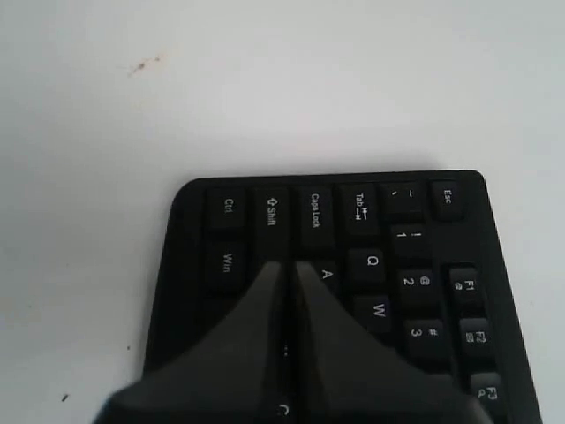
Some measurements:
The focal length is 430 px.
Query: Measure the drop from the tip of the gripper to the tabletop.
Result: The tool tip's height over the tabletop is 7.1 cm.
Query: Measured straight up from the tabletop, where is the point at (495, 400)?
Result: Relative to the tabletop, the height of the point at (495, 400) is 2.2 cm.
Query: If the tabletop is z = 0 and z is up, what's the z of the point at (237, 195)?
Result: The point at (237, 195) is 1.9 cm above the tabletop.
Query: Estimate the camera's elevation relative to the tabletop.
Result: The lens's height over the tabletop is 19.4 cm.
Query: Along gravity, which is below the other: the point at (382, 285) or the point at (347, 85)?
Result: The one that's lower is the point at (347, 85).
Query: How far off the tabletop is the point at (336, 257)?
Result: Measured up from the tabletop, the point at (336, 257) is at 1.9 cm.
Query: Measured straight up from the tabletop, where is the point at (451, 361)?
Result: The point at (451, 361) is 2.1 cm above the tabletop.
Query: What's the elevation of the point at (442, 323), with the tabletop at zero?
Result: The point at (442, 323) is 2.1 cm above the tabletop.
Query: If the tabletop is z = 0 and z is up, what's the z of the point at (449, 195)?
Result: The point at (449, 195) is 2.1 cm above the tabletop.
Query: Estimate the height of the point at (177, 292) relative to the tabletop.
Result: The point at (177, 292) is 1.6 cm above the tabletop.
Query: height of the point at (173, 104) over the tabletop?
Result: The point at (173, 104) is 0.0 cm above the tabletop.
